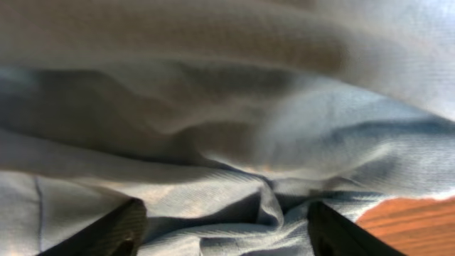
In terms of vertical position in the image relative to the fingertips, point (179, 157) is further up.
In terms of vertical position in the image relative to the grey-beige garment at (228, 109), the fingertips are further down.
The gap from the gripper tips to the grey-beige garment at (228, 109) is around 4.8 centimeters.
